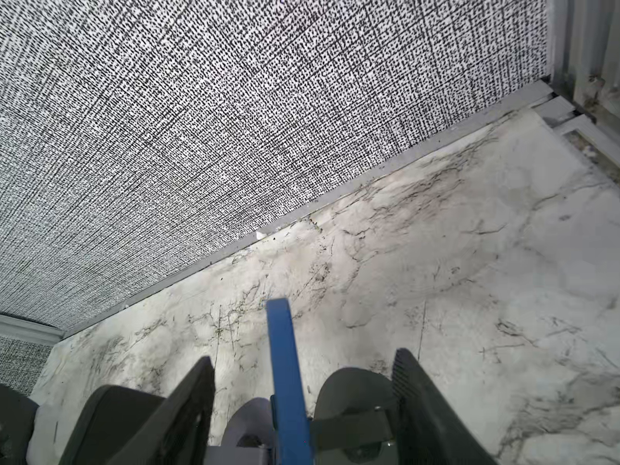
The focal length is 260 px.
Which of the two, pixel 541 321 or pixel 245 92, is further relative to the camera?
pixel 245 92

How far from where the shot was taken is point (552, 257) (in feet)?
0.63

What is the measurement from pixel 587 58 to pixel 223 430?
0.47 meters

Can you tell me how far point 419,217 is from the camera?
0.26 meters

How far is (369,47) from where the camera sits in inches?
9.67

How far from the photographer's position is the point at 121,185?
354mm

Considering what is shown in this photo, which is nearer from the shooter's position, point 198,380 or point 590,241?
point 198,380

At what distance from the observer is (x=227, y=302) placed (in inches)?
14.02

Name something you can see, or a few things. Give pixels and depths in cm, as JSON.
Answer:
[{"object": "phone", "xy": [282, 342], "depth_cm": 7.5}]

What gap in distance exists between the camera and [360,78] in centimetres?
26.6

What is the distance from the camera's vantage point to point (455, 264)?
0.730ft

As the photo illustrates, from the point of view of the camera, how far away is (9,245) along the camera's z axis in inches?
17.33

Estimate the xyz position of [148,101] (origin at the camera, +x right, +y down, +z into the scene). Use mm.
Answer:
(-179, -136, 268)

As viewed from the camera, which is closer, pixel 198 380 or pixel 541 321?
pixel 198 380

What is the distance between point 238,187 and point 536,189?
316mm

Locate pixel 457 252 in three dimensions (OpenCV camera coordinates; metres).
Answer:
(0.119, 0.014, 0.226)

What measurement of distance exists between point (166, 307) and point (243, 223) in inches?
7.78

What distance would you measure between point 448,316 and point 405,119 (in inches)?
7.91
